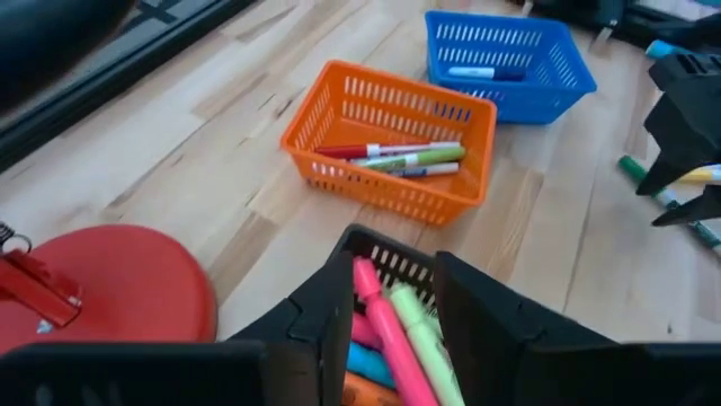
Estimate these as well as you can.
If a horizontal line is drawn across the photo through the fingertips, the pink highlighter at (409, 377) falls below it.
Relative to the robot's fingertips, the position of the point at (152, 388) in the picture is lower.
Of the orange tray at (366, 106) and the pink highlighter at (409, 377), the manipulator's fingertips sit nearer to the pink highlighter.
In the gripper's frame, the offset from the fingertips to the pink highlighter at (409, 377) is 1.6 cm to the right, 10.6 cm down and 6.5 cm forward.
